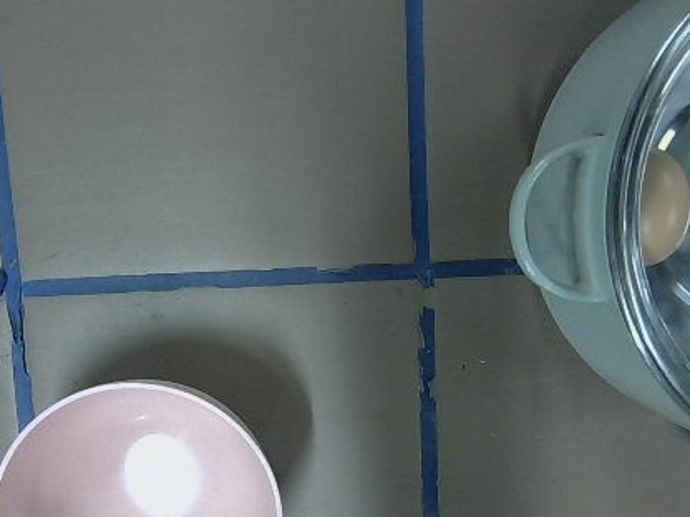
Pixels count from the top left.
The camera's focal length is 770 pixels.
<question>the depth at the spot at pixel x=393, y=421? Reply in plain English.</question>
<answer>Judging by eye, the spot at pixel x=393, y=421 is 46.3 centimeters from the camera.</answer>
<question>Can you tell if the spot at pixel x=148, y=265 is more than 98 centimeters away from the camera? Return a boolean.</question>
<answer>False</answer>
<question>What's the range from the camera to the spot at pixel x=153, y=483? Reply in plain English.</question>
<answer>Looking through the camera, the spot at pixel x=153, y=483 is about 45.2 centimeters away.</answer>
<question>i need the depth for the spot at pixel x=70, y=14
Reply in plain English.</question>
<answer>The spot at pixel x=70, y=14 appears at a camera distance of 43.1 centimeters.</answer>
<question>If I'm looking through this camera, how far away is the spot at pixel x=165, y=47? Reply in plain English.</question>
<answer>Looking through the camera, the spot at pixel x=165, y=47 is about 43.6 centimeters away.</answer>
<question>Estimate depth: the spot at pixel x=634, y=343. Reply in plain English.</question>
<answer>The spot at pixel x=634, y=343 is at a depth of 33.1 centimeters.</answer>
